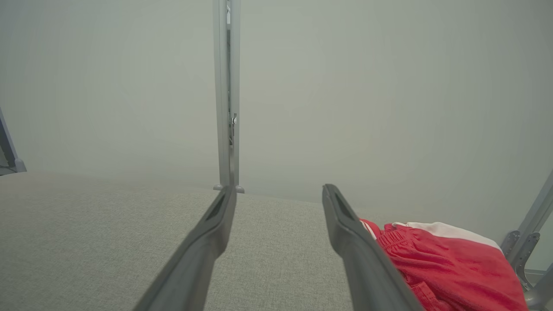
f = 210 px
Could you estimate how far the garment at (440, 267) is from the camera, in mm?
249 mm
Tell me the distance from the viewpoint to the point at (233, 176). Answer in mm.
783 mm
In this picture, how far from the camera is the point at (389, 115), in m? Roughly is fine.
0.62 m
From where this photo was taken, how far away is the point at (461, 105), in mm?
582 mm
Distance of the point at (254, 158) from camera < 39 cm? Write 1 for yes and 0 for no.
0
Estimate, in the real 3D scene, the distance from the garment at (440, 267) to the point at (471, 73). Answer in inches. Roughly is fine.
23 in
